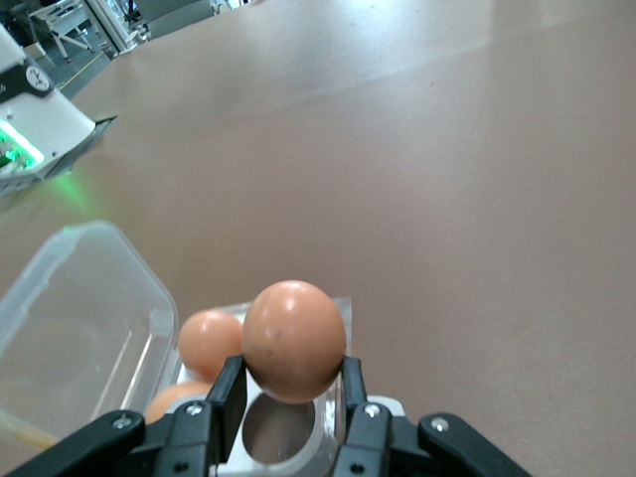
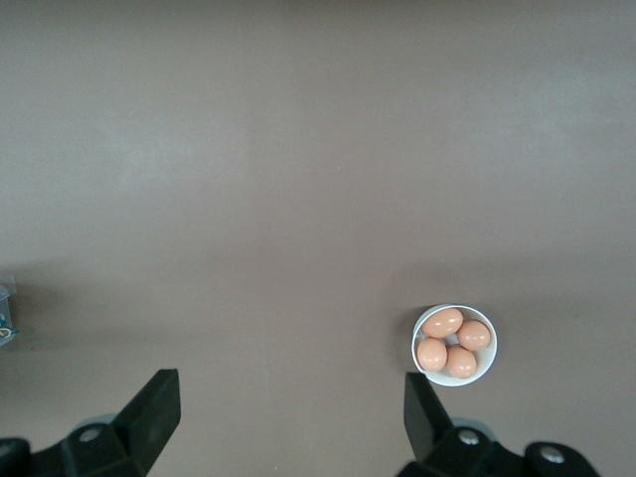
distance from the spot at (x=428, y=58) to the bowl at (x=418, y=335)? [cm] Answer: roughly 39.8 centimeters
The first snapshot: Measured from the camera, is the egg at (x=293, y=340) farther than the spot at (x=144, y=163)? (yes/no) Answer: no
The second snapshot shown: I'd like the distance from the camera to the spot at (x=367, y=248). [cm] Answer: roughly 56.8 centimeters
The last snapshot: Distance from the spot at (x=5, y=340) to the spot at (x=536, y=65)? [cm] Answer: roughly 86.7 centimeters
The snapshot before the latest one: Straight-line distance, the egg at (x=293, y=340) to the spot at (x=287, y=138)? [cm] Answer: roughly 35.6 centimeters
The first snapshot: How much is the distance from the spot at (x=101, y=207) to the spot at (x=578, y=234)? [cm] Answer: roughly 52.2 centimeters
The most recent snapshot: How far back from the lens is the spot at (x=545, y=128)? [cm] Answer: roughly 54.0 centimeters
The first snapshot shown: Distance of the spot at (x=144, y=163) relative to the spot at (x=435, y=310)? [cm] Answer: roughly 47.5 centimeters
